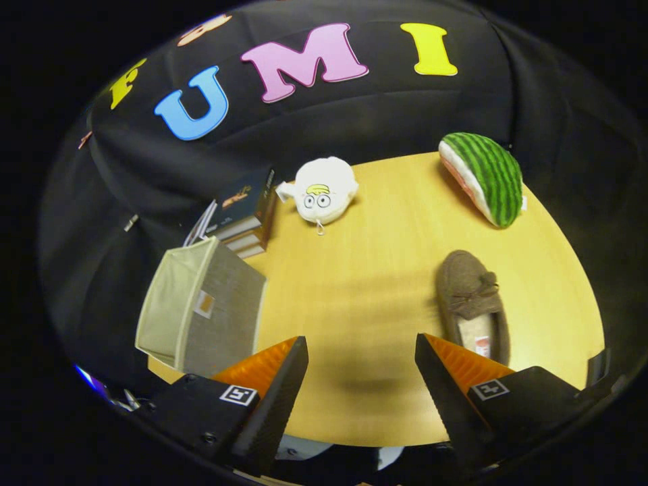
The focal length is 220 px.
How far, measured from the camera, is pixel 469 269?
0.832 ft

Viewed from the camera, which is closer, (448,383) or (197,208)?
(448,383)

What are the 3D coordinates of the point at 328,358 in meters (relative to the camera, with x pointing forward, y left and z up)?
(0.307, 0.000, -0.208)

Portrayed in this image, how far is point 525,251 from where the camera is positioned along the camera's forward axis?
278mm

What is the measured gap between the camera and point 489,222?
0.357 m

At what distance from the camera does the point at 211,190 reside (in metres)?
0.895

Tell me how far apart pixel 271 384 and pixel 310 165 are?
550mm

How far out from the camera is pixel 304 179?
1.685ft

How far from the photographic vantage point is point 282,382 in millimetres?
86

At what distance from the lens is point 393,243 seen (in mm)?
421

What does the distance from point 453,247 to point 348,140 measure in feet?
1.948

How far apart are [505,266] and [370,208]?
0.338 metres

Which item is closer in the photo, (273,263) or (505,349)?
(505,349)

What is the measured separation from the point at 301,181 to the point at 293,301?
0.315m

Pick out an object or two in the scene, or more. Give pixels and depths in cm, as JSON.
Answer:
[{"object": "table", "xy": [363, 270], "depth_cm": 40.3}, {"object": "storage box", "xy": [204, 307], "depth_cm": 29.8}]

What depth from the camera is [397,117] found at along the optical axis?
0.633 m

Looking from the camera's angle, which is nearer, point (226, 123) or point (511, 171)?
point (511, 171)

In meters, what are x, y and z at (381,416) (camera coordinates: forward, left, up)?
(0.205, -0.063, -0.274)
